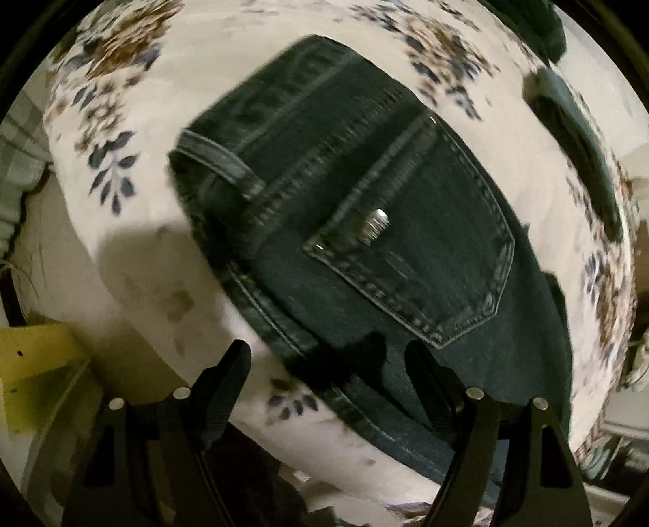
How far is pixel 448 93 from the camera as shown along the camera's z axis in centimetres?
19.7

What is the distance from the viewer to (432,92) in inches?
7.62

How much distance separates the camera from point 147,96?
0.13 m

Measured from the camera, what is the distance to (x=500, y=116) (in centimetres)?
21.1

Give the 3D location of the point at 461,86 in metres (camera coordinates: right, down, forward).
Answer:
(0.167, -0.230, 0.202)

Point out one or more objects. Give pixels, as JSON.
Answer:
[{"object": "floral sheet", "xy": [251, 56]}, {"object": "yellow box", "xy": [37, 364]}]

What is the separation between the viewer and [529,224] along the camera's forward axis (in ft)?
0.68

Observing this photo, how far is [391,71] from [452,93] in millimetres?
79

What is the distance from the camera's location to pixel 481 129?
202 millimetres

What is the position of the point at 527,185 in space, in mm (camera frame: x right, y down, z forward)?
(247, -109, 211)

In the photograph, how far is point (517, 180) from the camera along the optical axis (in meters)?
0.21

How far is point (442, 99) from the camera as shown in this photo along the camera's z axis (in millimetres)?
195
